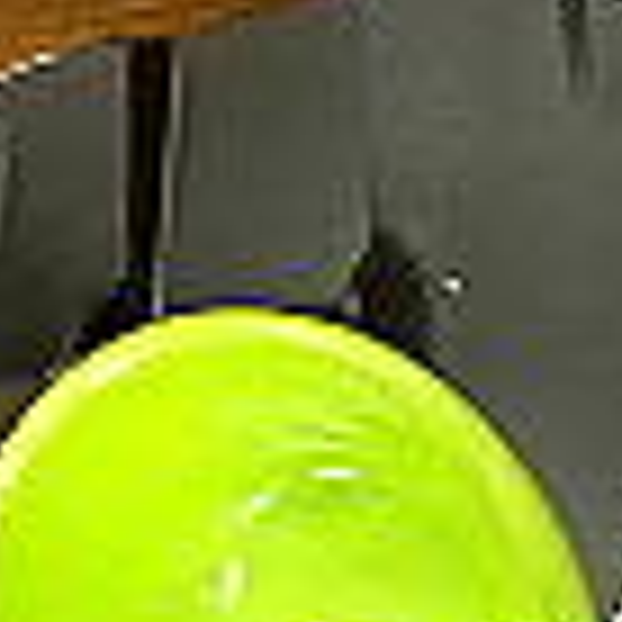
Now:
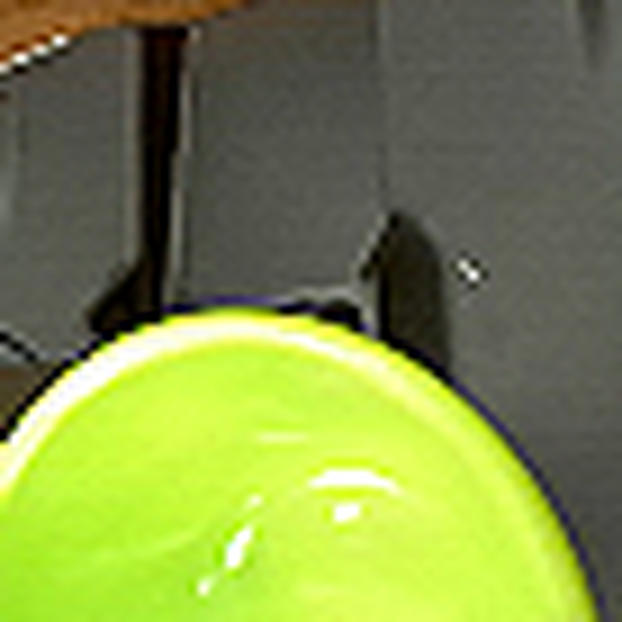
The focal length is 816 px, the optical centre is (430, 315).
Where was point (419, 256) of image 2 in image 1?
[401, 275]
